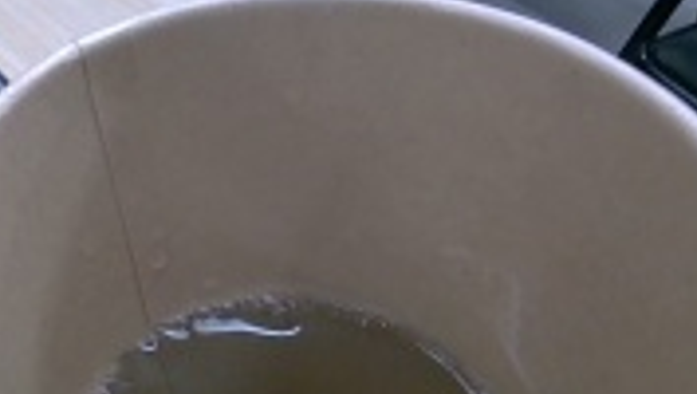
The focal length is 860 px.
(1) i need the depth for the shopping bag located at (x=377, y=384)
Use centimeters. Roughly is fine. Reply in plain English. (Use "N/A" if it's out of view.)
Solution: N/A
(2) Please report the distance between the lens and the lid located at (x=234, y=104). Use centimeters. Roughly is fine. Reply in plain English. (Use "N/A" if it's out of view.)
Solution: N/A
